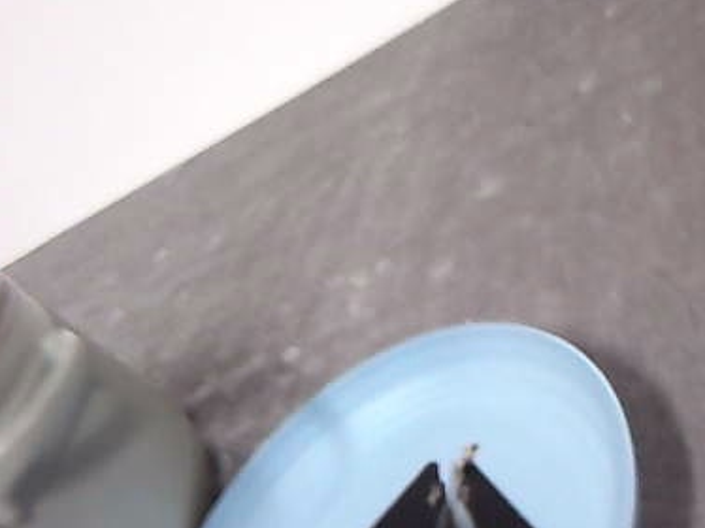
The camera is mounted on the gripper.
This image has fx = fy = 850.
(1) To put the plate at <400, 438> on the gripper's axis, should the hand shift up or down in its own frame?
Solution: down
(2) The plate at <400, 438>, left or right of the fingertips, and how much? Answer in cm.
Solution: left: 2.1 cm
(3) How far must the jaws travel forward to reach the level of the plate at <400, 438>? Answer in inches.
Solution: approx. 8.0 in
